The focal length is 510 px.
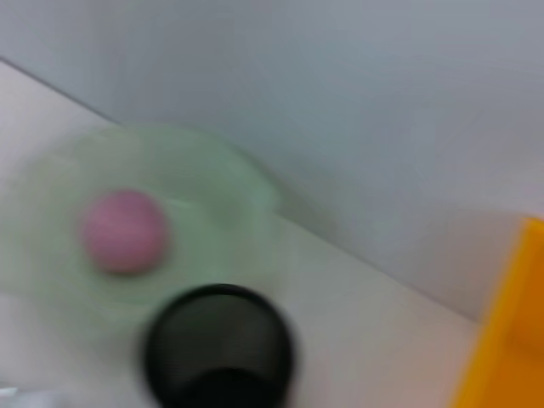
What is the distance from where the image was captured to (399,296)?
0.423 meters

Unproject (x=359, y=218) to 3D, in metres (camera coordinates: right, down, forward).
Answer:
(0.066, 0.010, 0.414)

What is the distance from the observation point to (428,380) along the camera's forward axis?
0.374 metres

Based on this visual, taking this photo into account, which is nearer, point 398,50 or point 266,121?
point 398,50

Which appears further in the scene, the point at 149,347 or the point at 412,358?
the point at 412,358

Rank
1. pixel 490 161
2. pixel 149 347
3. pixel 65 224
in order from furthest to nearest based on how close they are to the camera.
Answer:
1. pixel 65 224
2. pixel 490 161
3. pixel 149 347

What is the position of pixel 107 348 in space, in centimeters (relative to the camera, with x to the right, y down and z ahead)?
(-12.5, 10.5, 38.0)

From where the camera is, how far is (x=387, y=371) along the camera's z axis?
1.237ft

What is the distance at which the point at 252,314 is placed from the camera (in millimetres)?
296

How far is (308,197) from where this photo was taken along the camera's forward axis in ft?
1.425

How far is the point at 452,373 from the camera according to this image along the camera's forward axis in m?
0.378

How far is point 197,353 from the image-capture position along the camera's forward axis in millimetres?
316

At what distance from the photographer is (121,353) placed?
1.241ft

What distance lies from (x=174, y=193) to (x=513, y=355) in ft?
1.005

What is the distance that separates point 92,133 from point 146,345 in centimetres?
24.5

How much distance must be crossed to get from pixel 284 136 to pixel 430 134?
0.120 meters

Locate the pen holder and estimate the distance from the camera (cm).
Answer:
(219,352), 31.9 cm

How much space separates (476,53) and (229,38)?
173 millimetres
